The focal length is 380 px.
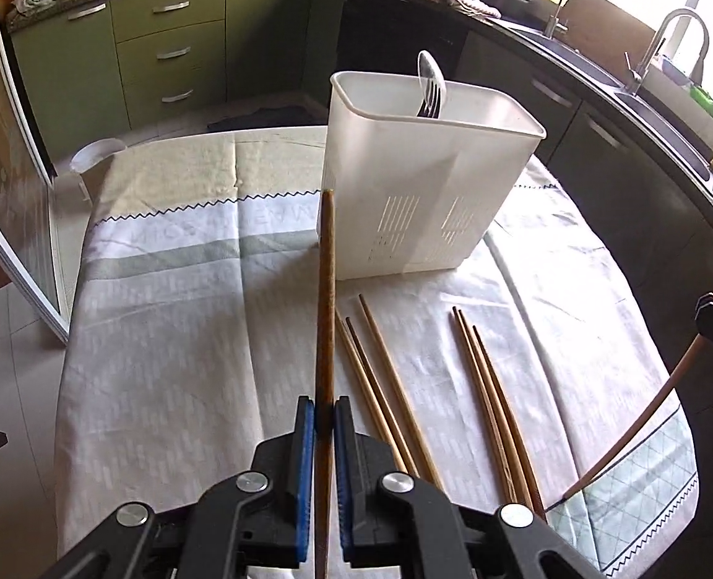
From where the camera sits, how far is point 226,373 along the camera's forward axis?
9.89 inches

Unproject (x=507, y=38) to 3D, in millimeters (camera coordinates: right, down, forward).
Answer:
(422, -682, 807)

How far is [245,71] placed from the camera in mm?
1509

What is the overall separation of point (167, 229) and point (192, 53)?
1.442 metres

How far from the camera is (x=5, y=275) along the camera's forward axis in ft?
3.014

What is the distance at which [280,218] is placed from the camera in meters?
0.345

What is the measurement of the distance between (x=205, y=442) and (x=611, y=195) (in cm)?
98.4

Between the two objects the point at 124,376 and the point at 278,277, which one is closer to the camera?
the point at 124,376

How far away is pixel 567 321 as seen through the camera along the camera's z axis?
34.1 centimetres

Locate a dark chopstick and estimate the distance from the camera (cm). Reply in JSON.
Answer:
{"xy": [325, 307], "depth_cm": 12.4}

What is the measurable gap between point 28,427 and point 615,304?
51.96 inches

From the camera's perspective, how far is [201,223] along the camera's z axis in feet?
1.069

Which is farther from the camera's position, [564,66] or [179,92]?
[179,92]

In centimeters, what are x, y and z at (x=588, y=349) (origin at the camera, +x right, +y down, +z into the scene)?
(23.3, 5.5, 32.7)

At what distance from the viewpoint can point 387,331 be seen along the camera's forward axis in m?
0.296

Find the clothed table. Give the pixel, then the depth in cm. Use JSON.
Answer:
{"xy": [176, 344], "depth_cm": 25.5}

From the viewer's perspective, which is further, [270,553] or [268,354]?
[268,354]

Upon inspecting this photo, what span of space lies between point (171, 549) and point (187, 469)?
0.178 meters

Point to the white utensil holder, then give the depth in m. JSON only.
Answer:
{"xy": [423, 183], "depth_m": 0.239}

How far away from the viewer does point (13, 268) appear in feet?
1.945
